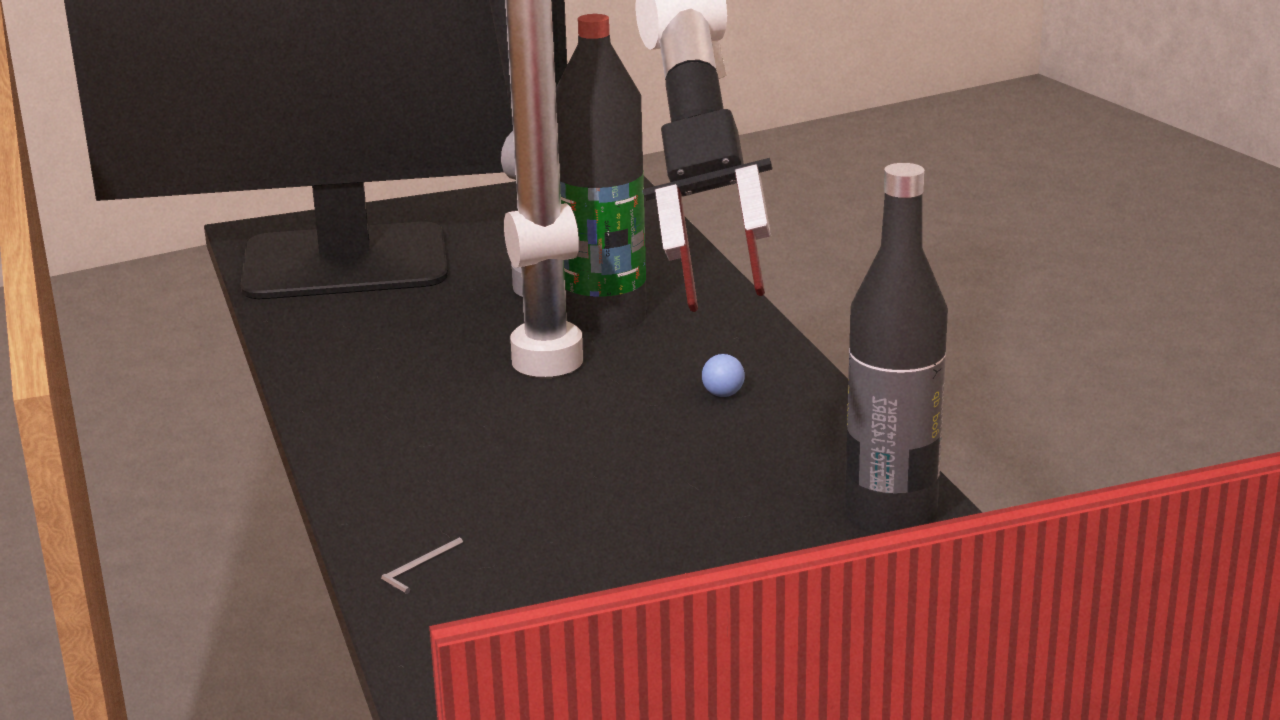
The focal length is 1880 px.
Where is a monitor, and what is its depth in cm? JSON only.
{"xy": [297, 118], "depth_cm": 198.8}
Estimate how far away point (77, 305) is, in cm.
431.7
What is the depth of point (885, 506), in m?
1.514
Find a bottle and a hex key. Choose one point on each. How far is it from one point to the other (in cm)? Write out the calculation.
Bottle: pixel (896, 372), depth ≈ 146.1 cm
Hex key: pixel (416, 563), depth ≈ 149.8 cm
Difference in the image plane ≈ 40.7 cm
Depth difference = 149.8 - 146.1 = 3.7 cm
Straight-line distance = √(difference in the image plane² + depth difference²) = √(40.7² + 3.7²) = 40.9 cm
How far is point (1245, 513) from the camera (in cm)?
109.6
